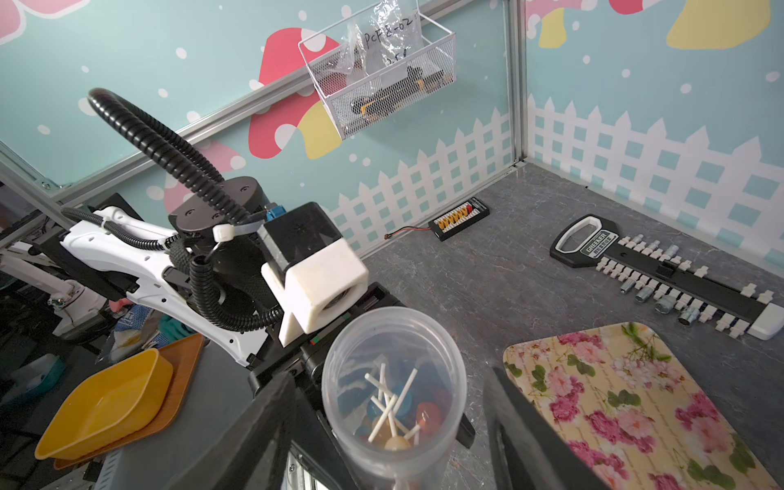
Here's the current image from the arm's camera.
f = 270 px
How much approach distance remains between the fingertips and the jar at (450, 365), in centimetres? 1.5
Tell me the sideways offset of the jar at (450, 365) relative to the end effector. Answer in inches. right: 1.0
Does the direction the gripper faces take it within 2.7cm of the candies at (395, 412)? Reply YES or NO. YES
